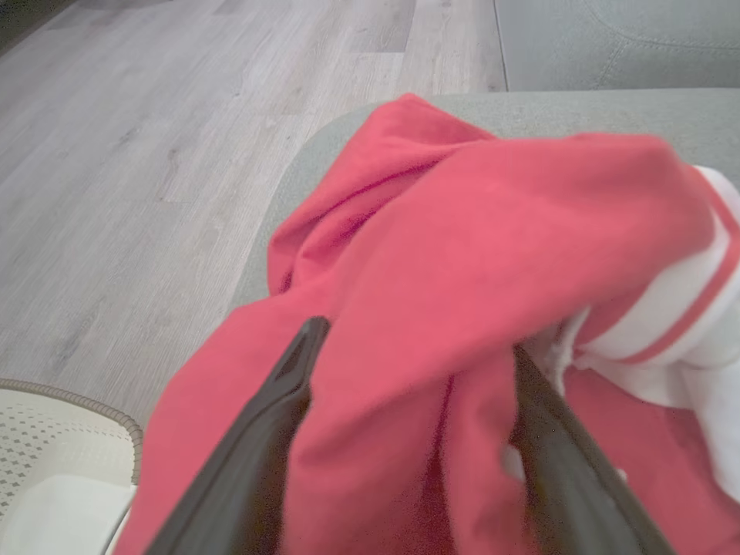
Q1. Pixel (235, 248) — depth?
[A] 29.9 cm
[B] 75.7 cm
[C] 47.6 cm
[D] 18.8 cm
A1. B

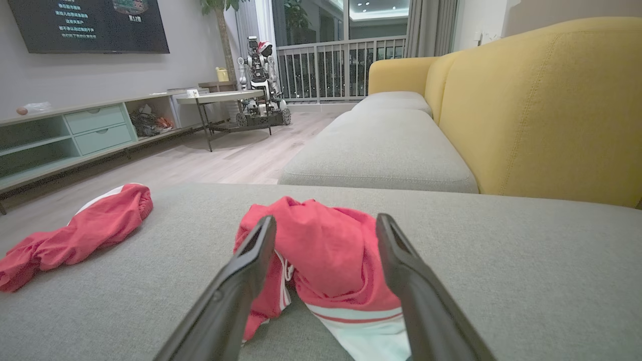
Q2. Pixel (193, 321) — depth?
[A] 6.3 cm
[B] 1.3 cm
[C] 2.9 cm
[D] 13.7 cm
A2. A

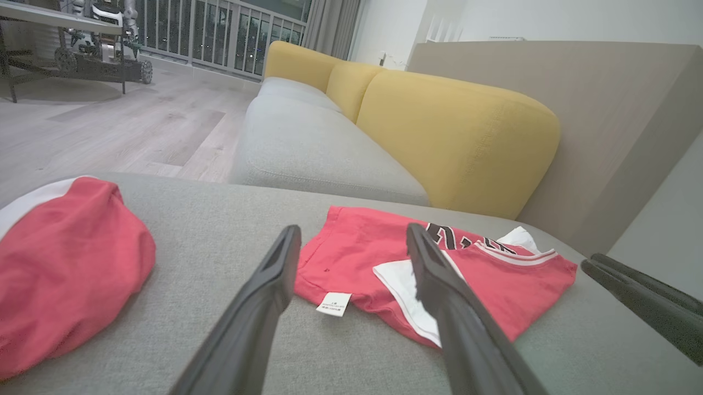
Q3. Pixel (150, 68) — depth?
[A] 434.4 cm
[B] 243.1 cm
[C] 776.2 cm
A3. B

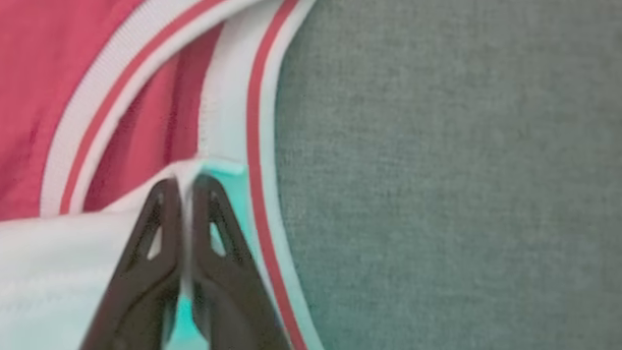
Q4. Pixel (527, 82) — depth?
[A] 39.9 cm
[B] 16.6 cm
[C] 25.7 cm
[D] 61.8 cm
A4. B

